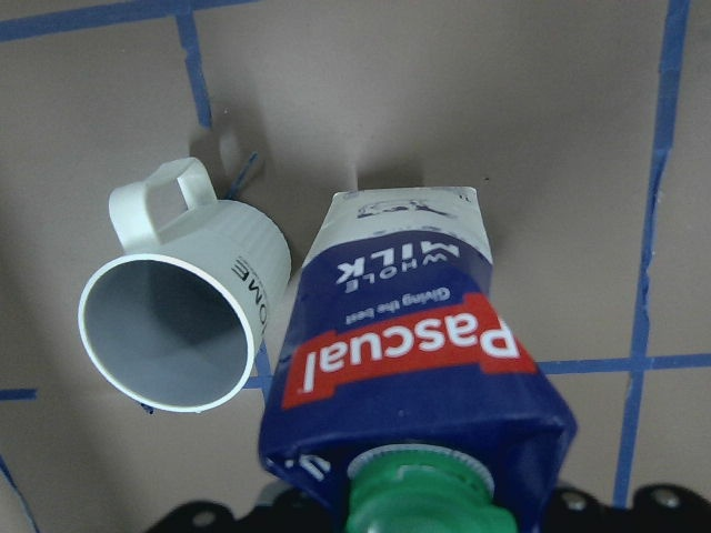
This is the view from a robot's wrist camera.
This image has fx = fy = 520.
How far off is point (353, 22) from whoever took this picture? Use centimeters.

Depth: 26.2cm.

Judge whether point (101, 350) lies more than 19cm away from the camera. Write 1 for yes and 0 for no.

1

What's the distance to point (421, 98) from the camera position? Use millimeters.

It's 275mm away.

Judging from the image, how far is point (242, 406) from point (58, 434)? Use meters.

Roughly 0.155m.

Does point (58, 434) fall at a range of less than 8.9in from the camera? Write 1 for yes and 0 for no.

0

